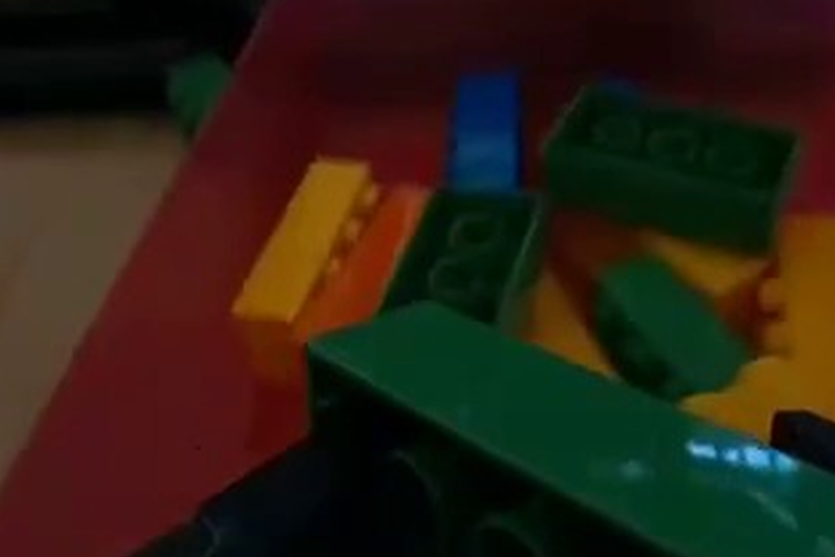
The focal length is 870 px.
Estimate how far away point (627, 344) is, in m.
0.212
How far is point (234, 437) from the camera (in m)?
0.226
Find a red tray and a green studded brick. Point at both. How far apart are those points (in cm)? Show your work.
Red tray: at (758, 44), depth ≈ 27.6 cm
Green studded brick: at (475, 253), depth ≈ 21.9 cm
Difference across the image ≈ 11.1 cm
Depth difference = 27.6 − 21.9 = 5.7 cm
Total distance = √(difference across the image² + depth difference²) = √(11.1² + 5.7²) = 12.5 cm
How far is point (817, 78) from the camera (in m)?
0.264
